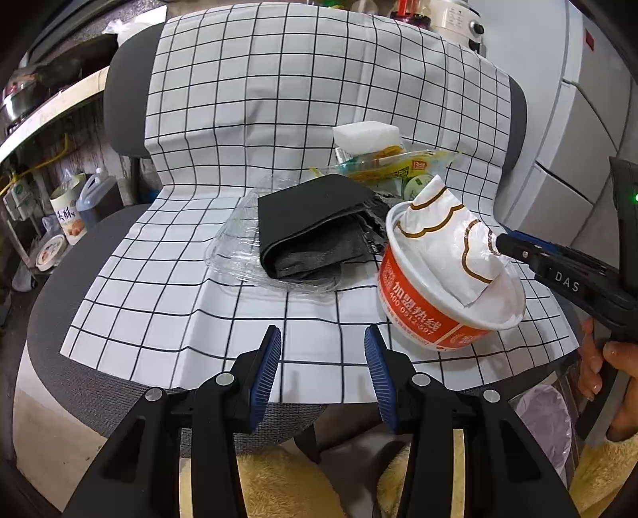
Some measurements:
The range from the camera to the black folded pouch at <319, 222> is 0.206 m.
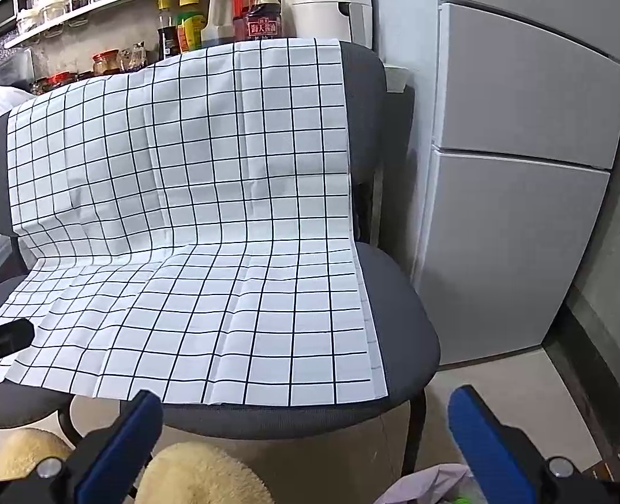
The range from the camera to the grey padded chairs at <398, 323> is 0.432 m.
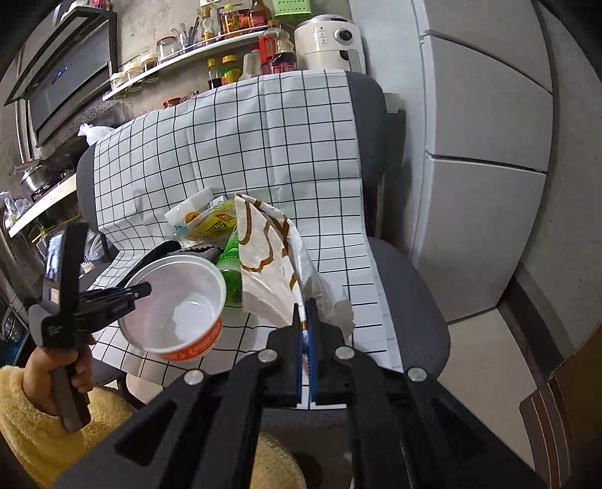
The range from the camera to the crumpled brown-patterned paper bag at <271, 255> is 0.147 m.
